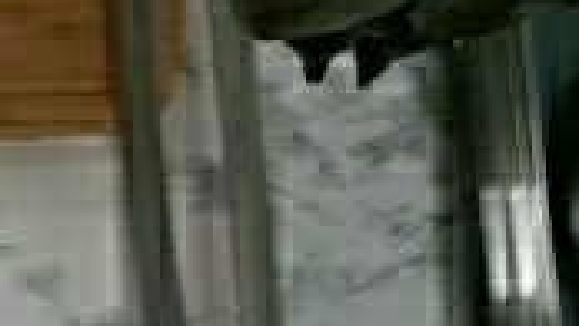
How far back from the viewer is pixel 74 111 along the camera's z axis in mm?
430

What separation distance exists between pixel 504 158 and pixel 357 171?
0.229 ft

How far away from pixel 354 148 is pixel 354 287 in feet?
0.228

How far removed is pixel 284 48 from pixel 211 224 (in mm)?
95

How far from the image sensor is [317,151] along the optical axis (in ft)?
1.671

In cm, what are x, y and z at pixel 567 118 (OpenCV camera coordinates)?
(13.3, -2.1, 52.0)

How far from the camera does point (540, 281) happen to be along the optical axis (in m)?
0.505

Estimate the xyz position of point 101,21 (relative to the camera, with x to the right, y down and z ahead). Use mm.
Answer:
(-80, -61, 440)

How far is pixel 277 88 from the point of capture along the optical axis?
19.82 inches

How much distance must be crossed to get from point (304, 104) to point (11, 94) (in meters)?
0.152

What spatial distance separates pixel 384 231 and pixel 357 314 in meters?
0.045

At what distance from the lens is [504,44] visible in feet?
1.710

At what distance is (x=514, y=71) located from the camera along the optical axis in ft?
1.698

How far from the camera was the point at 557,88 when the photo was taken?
1.720 ft

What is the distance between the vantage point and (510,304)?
513mm

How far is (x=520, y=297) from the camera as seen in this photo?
1.674ft

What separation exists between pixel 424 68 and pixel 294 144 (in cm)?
8.8

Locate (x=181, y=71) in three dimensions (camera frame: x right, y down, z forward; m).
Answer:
(-0.050, -0.043, 0.479)
